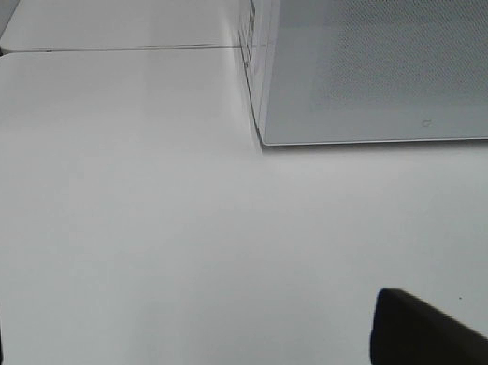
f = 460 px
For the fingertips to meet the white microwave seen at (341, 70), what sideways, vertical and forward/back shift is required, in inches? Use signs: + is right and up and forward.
(5.9, 1.4, 13.6)
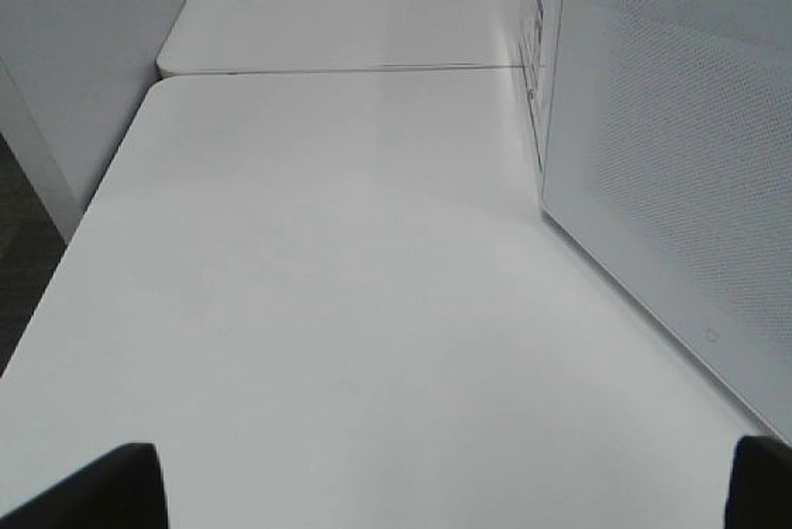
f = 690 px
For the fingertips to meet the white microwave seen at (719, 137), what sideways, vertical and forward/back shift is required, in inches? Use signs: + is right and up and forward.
(5.2, 1.2, 9.2)
